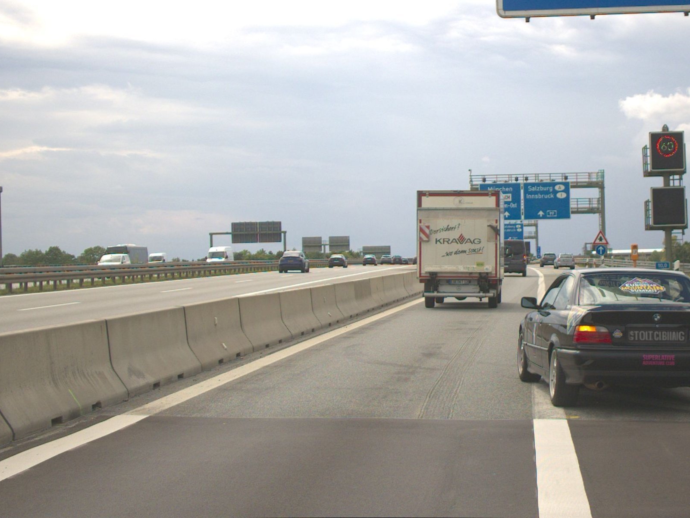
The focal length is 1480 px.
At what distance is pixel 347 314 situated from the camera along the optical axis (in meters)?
31.3

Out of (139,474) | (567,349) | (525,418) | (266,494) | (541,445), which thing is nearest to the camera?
(266,494)

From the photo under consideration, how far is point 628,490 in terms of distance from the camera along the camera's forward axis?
9.53 meters

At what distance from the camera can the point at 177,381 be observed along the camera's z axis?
16.7 m

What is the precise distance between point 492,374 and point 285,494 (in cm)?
911

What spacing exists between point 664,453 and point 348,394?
16.9ft

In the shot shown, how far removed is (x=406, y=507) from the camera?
29.1 ft

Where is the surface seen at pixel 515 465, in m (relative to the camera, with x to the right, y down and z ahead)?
(1.21, 1.46, 10.49)

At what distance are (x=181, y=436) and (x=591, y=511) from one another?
453cm

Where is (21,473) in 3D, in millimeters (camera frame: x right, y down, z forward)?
(-2213, 1455, 10152)

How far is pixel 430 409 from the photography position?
14.3m

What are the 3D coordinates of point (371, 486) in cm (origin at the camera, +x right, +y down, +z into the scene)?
(17, 147, 962)

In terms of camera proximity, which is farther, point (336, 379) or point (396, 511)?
point (336, 379)

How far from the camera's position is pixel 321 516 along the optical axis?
27.8 ft

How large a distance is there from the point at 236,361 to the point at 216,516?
11.4m

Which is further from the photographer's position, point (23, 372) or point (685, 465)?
point (23, 372)

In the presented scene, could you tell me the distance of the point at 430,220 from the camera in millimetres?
38310

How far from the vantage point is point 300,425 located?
12964mm

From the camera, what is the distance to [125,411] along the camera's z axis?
14.2 meters

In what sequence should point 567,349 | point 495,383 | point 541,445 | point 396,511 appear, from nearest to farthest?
point 396,511 < point 541,445 < point 567,349 < point 495,383

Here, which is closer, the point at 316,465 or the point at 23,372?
the point at 316,465

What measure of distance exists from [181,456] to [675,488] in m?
3.63

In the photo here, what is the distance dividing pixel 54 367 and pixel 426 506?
519 cm
